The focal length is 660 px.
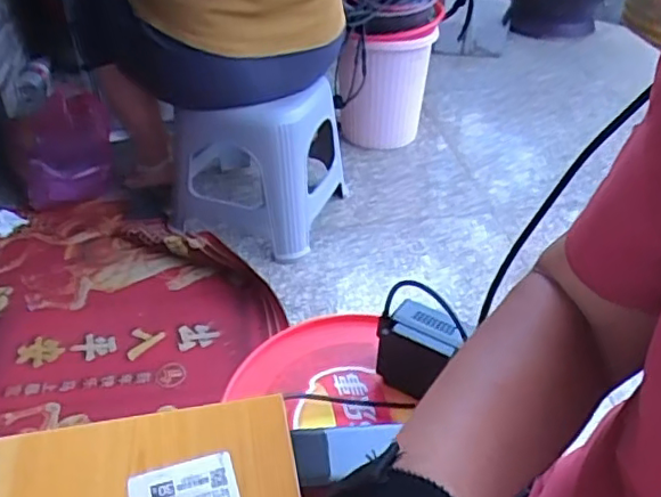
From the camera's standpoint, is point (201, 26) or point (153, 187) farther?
point (153, 187)

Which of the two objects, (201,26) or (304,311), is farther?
(304,311)

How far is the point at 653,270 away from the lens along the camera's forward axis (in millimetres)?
281

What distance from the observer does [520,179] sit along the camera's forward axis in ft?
5.214

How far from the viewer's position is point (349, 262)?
52.34 inches

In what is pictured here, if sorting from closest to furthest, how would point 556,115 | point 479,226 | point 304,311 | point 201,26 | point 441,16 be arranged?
point 201,26 < point 304,311 < point 479,226 < point 441,16 < point 556,115

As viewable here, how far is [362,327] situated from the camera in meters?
0.690

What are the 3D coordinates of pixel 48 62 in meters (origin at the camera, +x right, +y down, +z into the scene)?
(-0.762, -0.503, 1.786)

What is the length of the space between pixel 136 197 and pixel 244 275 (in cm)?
42.4

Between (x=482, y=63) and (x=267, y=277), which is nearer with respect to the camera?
(x=267, y=277)

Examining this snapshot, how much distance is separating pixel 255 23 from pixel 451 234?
0.603 metres

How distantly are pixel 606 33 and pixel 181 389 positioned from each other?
2.069 m

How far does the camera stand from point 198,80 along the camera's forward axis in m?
1.126

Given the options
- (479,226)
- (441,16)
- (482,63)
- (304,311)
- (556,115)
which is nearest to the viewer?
(304,311)

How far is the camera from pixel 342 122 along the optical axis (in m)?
1.609

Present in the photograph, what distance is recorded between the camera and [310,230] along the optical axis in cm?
139.4

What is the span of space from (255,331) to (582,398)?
871mm

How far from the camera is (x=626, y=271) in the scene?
290 mm

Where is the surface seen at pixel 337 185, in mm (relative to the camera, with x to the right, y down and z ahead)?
(16, -140, 1466)

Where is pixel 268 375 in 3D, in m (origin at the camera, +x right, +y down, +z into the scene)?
(-0.060, 0.123, 0.642)

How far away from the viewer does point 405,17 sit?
1.495 metres

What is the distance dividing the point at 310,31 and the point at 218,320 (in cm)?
54.2

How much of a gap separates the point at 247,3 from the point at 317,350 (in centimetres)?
63.0
